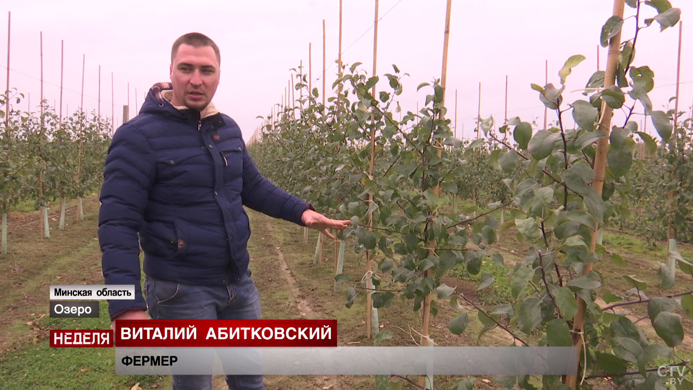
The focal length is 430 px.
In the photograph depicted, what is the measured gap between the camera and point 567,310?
113 centimetres

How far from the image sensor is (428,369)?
2.24m

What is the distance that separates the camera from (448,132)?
2479mm

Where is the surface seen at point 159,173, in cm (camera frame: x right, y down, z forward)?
(-78, -9, 180)

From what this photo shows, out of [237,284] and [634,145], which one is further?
[237,284]

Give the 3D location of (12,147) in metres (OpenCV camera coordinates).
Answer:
(-5.69, -0.80, 7.39)

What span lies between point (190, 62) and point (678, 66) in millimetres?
10175

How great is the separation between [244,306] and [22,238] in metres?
9.45

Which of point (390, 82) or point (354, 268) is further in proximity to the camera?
point (354, 268)

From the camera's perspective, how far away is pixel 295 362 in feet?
9.25

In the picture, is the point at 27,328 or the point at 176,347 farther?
the point at 27,328

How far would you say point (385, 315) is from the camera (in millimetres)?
5184

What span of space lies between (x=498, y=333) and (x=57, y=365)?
14.3ft

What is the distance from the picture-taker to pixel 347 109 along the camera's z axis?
412 centimetres

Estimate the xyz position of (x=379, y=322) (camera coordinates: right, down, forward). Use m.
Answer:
(0.37, 1.47, 4.98)

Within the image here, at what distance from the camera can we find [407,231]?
2512mm

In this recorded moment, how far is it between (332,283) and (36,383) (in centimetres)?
380

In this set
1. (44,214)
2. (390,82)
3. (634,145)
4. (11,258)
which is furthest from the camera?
(44,214)

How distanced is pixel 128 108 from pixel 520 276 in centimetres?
1723

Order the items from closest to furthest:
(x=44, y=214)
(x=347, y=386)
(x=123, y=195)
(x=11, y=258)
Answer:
(x=123, y=195)
(x=347, y=386)
(x=11, y=258)
(x=44, y=214)

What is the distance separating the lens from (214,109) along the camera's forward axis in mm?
2041

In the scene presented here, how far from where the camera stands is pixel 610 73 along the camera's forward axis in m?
1.20

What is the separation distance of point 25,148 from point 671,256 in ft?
33.8
